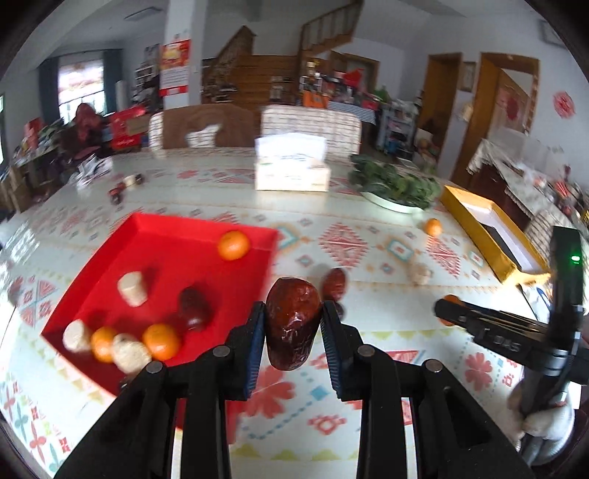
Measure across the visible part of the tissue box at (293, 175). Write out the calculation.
True size ≈ 14.1 cm
Edge pixels: (255, 174), (329, 176)
Size in the image = √((329 - 255)² + (176 - 174)²) = 74 px
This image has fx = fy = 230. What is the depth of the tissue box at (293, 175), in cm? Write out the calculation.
Distance from the camera = focal length × true size / size in the image = 230 × 14.1 / 74 = 43.8 cm
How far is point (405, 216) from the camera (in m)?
0.413
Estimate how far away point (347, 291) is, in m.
0.258
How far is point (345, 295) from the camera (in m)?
0.254
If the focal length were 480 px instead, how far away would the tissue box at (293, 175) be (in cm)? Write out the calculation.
Distance from the camera = focal length × true size / size in the image = 480 × 14.1 / 74 = 91.5 cm
